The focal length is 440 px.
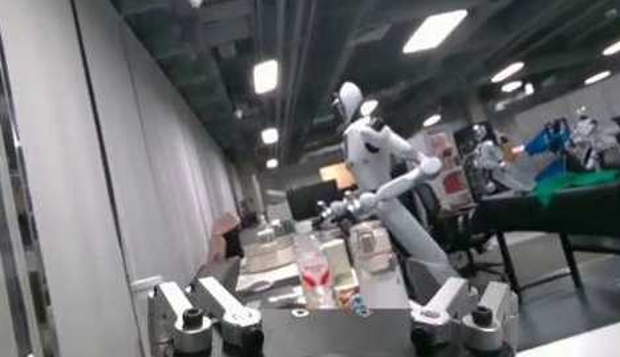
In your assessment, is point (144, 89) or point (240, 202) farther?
point (240, 202)

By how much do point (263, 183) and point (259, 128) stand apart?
3.772 ft

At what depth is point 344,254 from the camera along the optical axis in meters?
1.314

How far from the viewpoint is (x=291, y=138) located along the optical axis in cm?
789.2

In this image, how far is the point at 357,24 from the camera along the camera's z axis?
610.3cm

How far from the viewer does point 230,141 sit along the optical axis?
8336mm

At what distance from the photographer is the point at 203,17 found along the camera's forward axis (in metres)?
5.376

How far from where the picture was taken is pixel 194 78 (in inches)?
267.21

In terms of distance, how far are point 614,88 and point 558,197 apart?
6933 mm

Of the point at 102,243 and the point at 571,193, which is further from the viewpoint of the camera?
the point at 102,243

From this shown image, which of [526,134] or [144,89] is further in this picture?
[526,134]

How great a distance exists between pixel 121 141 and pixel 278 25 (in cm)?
301.8

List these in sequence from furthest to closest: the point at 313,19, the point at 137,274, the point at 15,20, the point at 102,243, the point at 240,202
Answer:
the point at 240,202 → the point at 313,19 → the point at 137,274 → the point at 102,243 → the point at 15,20

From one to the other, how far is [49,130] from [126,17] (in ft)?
10.470

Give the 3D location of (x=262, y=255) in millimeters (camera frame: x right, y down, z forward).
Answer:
(-240, 382, 2191)

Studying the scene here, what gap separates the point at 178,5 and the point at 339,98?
352.7 cm

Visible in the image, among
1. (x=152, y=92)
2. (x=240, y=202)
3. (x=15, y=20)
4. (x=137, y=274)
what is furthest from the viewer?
(x=240, y=202)

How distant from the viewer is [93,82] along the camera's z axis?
3302mm

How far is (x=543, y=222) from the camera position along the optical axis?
2622 mm

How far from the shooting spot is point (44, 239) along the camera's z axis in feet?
6.619

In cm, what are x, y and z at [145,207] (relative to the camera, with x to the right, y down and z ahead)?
(-139.4, 24.5, 366.4)

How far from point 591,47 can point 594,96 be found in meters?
0.879

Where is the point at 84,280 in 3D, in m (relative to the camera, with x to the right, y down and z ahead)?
(-1.204, 0.543, 2.302)
